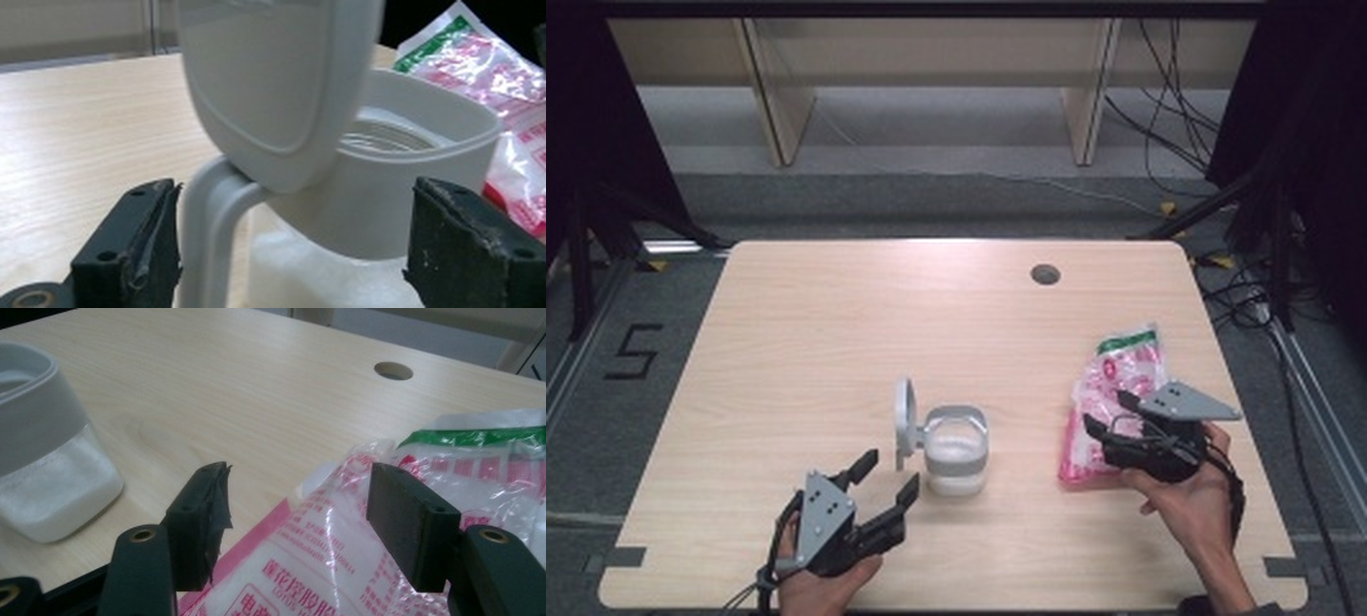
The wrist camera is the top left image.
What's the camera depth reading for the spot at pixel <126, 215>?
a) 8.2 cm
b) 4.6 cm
a) 8.2 cm
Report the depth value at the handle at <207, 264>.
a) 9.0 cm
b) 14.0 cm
b) 14.0 cm
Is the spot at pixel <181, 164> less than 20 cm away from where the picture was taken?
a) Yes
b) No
b) No
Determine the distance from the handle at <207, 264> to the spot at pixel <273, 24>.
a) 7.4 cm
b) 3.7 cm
a) 7.4 cm
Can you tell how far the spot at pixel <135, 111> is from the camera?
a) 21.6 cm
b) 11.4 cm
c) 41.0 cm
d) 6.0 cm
c) 41.0 cm
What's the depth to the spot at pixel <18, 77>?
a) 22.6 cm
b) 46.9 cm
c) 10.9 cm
b) 46.9 cm
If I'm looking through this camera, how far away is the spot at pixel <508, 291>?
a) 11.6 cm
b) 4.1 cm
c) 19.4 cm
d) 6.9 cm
d) 6.9 cm
